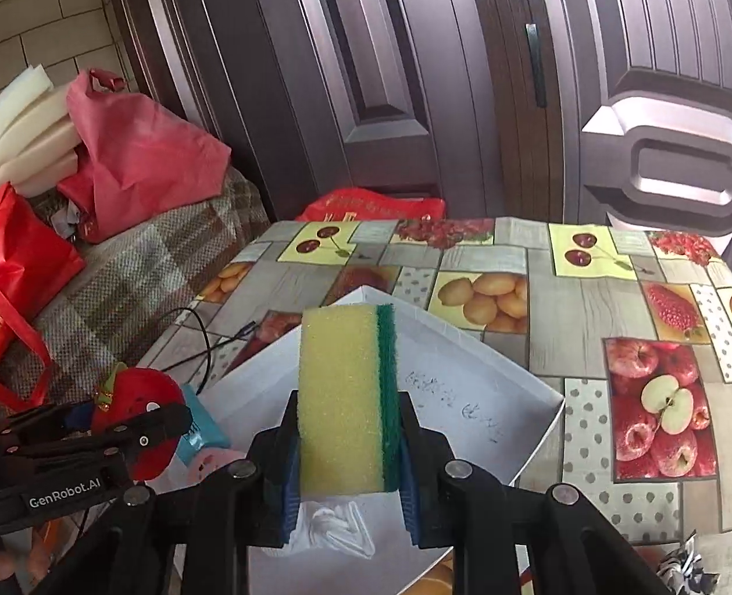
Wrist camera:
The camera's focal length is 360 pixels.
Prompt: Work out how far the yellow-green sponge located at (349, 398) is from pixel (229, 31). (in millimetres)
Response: 802 mm

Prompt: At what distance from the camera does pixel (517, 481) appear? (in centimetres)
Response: 23.4 cm

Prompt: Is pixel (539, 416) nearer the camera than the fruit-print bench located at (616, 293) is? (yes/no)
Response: yes

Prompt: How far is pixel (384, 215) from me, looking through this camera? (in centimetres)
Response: 80.0 cm

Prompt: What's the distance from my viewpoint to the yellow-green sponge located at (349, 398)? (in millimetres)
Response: 103 mm

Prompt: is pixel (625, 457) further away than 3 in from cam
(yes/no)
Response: yes

